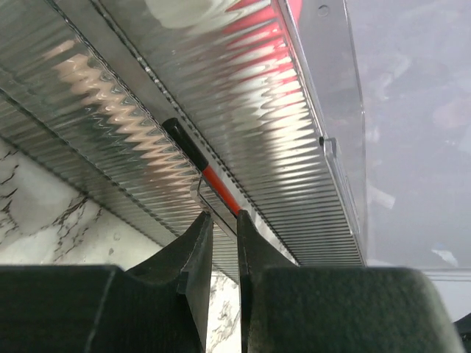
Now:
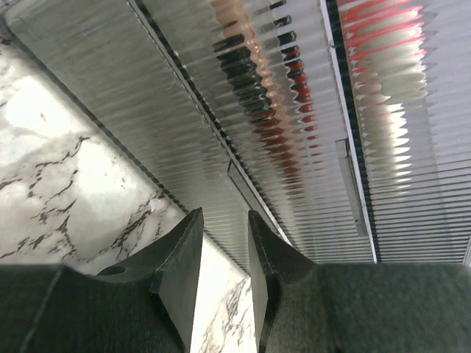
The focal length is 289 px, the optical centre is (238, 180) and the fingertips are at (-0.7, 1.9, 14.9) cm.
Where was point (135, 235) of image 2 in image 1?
[75, 215]
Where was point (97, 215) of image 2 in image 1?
[38, 200]
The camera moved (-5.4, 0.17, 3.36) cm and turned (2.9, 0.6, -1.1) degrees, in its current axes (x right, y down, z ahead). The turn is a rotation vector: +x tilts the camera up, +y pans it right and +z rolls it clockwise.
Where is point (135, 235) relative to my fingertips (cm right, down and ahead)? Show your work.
Same point in image 1: (75, 215)
Lens distortion: small
With the camera's turn undone = (75, 215) rotated by (-2.9, -0.6, 1.1) degrees = (69, 227)
Parallax in x = 69 - 135 = -66 px
Pixels from centre = 69 - 238 = -169 px
Depth = (focal length × move right - pixels from centre × move ahead) / parallax = (289 × (-5.4) - (-169) × 3.36) / (-66) = (-1560.6 - (-567.84)) / (-66) = -992.76 / (-66) = 15.0 cm
Right of the camera = (x - centre x) × depth / focal length = (135 - 238) × 15.0 / 289 = -5.3 cm
Down from the camera = (y - centre y) × depth / focal length = (235 - 180) × 15.0 / 289 = 2.9 cm
Offset = (right, down, depth) - fingertips = (-5.3, 2.9, 15.0) - (-0.7, 1.9, 14.9) = (-4.6, 1.0, 0.1) cm
Between the fingers? maybe
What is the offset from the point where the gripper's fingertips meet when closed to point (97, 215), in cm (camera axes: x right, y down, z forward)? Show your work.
Same point in image 1: (38, 200)
Lens distortion: small
With the camera's turn undone = (38, 200) rotated by (-2.9, -0.6, 1.1) degrees = (32, 211)
Parallax in x = 32 - 97 = -65 px
Pixels from centre = 32 - 238 = -206 px
Depth = (focal length × move right - pixels from centre × move ahead) / parallax = (289 × (-5.4) - (-206) × 3.36) / (-65) = (-1560.6 - (-692.16)) / (-65) = -868.44 / (-65) = 13.4 cm
Right of the camera = (x - centre x) × depth / focal length = (97 - 238) × 13.4 / 289 = -6.5 cm
Down from the camera = (y - centre y) × depth / focal length = (215 - 180) × 13.4 / 289 = 1.6 cm
Offset = (right, down, depth) - fingertips = (-6.5, 1.6, 13.4) - (-0.7, 1.9, 14.9) = (-5.8, -0.3, -1.5) cm
Between the fingers? no
